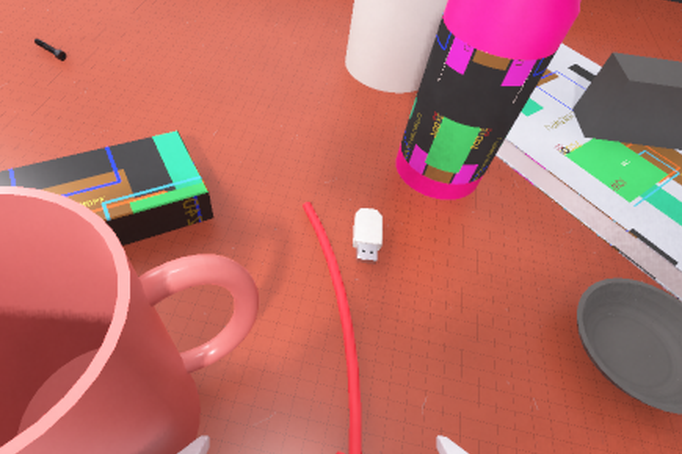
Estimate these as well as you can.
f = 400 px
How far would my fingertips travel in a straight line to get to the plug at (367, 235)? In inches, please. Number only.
5.1
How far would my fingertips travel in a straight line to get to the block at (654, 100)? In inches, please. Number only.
12.9
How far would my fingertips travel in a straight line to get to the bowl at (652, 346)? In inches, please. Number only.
8.0
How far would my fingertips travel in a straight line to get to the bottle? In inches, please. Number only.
8.2
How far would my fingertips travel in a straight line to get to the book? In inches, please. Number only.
11.3
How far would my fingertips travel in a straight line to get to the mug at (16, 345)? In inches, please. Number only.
5.2
